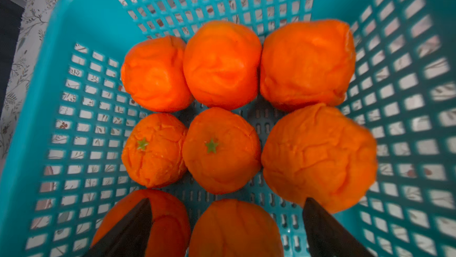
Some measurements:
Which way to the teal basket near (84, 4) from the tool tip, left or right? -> left
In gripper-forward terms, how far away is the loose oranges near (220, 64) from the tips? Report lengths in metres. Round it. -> 0.07
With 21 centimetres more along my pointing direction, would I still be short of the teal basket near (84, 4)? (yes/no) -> no
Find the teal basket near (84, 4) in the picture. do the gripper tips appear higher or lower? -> lower
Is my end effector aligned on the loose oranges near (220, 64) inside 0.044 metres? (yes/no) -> no
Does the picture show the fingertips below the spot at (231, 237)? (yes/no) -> no
